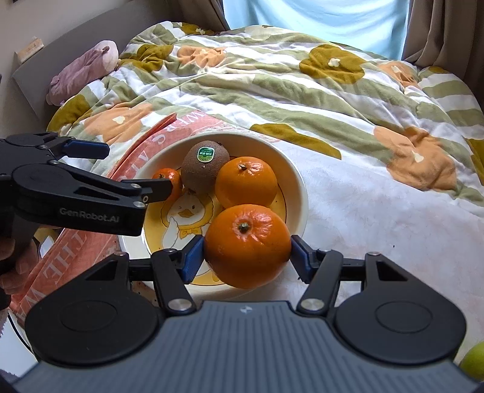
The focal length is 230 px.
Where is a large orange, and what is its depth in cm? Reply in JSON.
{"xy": [247, 240], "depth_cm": 12.0}
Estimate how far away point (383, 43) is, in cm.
93.7
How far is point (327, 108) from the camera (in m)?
0.63
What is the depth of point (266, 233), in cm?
12.3
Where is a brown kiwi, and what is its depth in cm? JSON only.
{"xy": [202, 164], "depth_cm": 23.9}
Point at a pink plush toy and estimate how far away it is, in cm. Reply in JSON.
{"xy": [98, 62], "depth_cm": 72.8}
